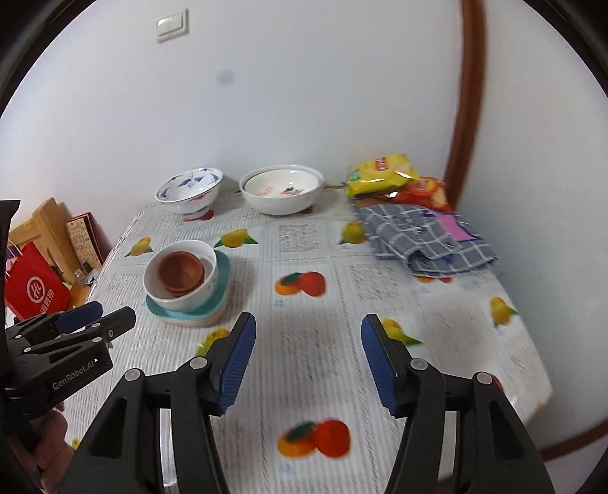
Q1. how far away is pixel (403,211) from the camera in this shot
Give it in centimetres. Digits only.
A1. 46.5

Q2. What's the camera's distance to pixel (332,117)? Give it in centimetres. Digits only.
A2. 52.4

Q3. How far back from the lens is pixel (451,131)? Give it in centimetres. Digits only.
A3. 54.7

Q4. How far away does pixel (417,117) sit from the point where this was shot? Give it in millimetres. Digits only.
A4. 525

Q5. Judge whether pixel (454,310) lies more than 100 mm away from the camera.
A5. yes

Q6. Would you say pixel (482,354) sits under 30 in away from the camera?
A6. yes

